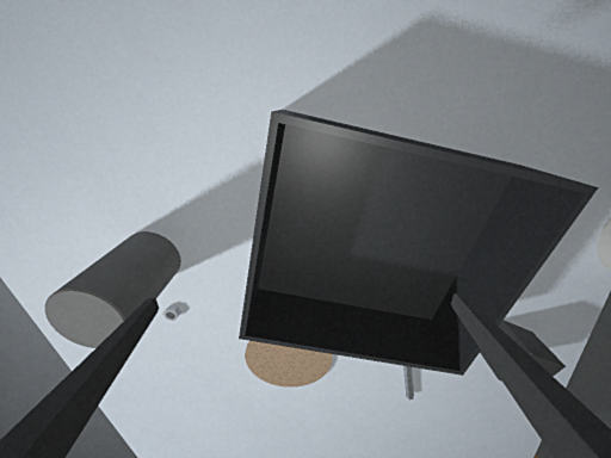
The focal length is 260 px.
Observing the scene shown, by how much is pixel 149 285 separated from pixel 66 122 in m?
0.13

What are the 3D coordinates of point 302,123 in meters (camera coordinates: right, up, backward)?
(-0.001, 0.051, -0.126)

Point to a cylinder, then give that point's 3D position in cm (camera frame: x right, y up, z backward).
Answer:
(112, 289), at (-11.6, -3.6, -15.8)

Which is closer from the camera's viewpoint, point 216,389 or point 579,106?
point 579,106

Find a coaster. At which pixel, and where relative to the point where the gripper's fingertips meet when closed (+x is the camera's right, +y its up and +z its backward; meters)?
(287, 364), offset (-0.020, -0.118, -0.186)

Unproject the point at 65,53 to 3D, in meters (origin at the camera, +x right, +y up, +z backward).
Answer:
(-0.149, 0.109, -0.163)

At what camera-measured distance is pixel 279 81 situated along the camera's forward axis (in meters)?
0.17

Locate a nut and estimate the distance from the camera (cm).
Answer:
(170, 311), 24.5 cm

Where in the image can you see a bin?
(393, 242)

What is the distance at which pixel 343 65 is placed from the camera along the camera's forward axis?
0.538 ft

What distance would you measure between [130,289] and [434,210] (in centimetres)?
21.9

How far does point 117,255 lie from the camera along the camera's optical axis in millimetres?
181

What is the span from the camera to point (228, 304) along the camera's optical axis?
0.816 ft

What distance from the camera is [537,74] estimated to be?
16.4cm

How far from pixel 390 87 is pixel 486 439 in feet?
1.44

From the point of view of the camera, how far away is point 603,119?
175 mm

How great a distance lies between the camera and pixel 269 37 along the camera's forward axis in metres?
0.16

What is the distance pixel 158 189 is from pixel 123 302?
86 millimetres

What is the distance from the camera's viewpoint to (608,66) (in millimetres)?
162

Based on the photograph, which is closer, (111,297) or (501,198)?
(111,297)

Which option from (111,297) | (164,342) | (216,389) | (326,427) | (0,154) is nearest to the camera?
(111,297)
